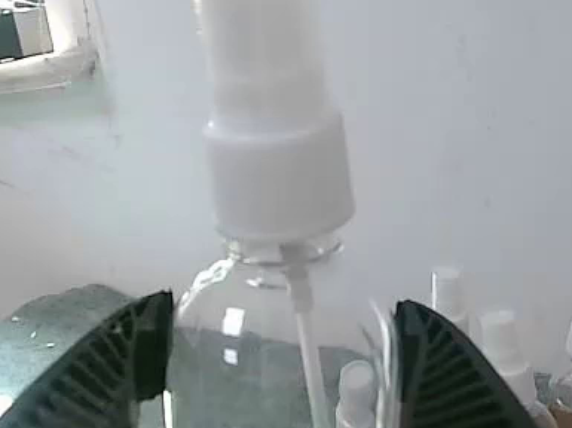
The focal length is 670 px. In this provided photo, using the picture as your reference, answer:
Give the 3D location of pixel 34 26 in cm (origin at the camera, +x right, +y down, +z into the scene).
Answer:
(-28.2, -21.1, 74.0)

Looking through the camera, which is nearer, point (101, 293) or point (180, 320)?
point (180, 320)

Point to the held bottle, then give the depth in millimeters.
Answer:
(262, 324), 110 millimeters

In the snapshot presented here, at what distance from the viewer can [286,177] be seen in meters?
0.100

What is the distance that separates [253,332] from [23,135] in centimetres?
74.0

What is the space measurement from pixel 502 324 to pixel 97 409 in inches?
9.14

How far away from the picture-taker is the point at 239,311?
0.112m

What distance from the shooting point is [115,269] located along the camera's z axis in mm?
764

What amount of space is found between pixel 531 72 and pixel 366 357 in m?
0.367

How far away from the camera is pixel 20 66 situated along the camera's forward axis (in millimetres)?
709

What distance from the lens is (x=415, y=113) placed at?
485mm

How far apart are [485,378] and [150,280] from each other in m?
0.658

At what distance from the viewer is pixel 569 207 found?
1.482 feet

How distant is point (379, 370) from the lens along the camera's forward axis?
0.117 meters

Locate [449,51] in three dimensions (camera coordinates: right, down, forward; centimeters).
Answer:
(11.2, -11.2, 45.6)

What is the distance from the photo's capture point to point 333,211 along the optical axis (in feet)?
0.345

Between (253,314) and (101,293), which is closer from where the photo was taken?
(253,314)
